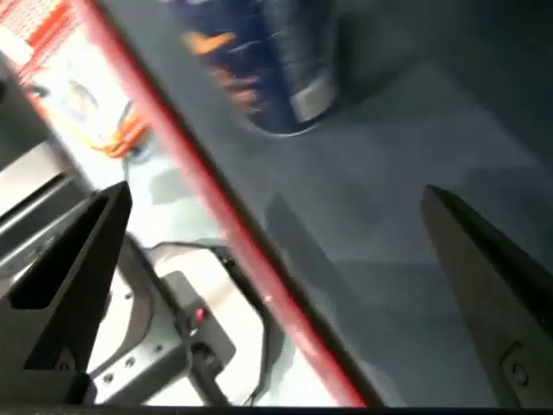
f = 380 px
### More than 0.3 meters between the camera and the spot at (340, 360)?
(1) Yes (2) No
2

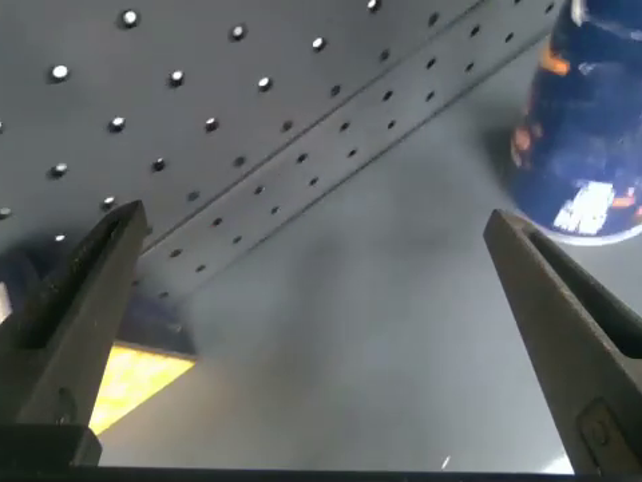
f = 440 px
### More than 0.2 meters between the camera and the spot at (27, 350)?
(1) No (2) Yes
1

